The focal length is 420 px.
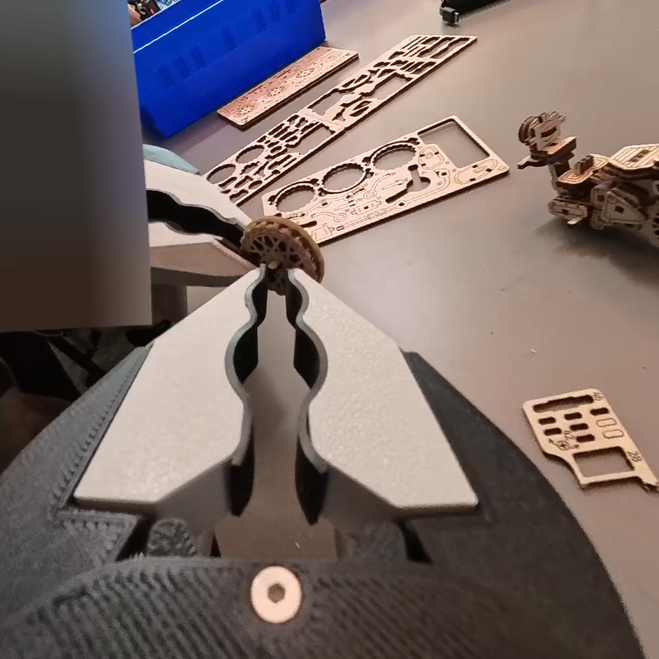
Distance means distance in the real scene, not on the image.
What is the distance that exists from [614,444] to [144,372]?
6.49 inches

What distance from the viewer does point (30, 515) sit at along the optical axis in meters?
0.058

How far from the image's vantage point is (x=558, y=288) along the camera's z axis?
0.217 meters

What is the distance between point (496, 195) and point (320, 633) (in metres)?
0.271

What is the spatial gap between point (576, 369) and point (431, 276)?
0.085 meters

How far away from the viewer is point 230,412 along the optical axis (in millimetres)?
78

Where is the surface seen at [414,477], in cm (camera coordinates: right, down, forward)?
(1.3, 2.4, 7.1)

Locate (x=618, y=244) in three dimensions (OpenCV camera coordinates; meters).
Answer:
(0.140, -0.043, 0.223)

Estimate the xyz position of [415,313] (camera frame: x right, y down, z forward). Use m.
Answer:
(0.044, -0.010, 0.232)

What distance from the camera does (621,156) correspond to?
20.0 cm

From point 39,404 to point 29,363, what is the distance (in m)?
0.056

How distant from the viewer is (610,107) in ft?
0.954

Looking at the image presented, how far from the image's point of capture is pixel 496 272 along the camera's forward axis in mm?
234

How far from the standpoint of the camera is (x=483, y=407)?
0.191 metres

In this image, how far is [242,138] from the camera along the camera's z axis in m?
0.446

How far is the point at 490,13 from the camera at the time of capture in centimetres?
44.4
